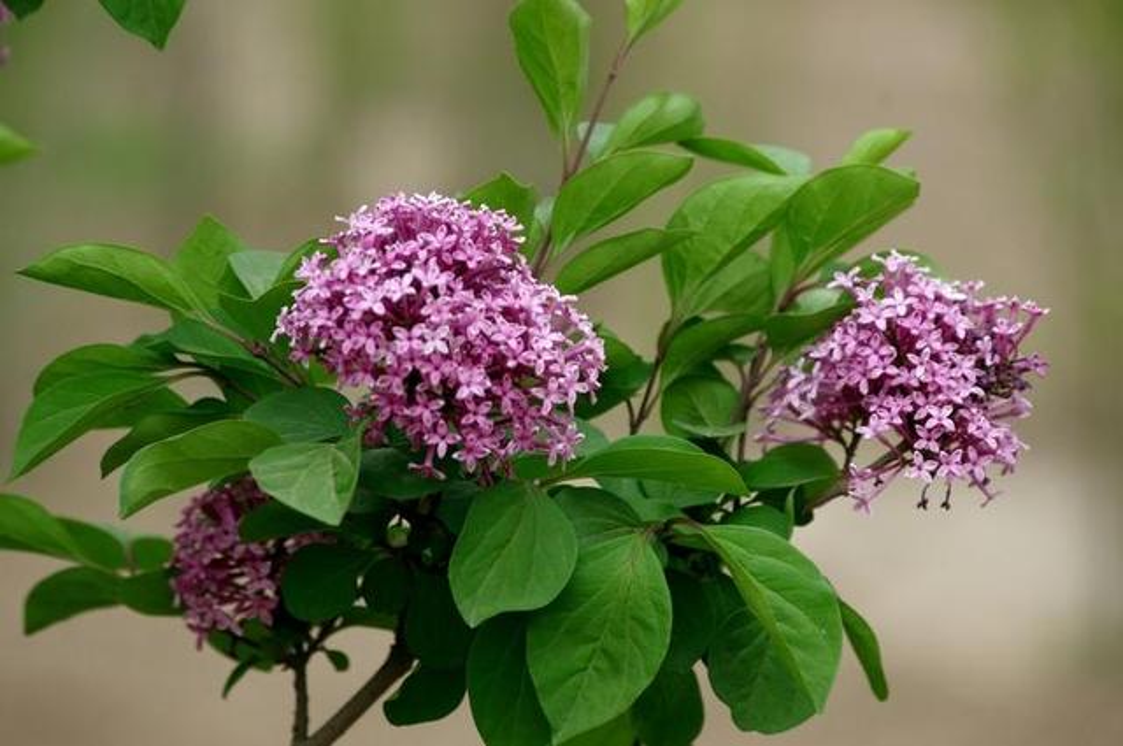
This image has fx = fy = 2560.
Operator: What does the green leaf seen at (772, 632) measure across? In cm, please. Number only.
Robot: 3.7
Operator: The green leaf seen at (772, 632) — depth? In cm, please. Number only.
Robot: 71.9
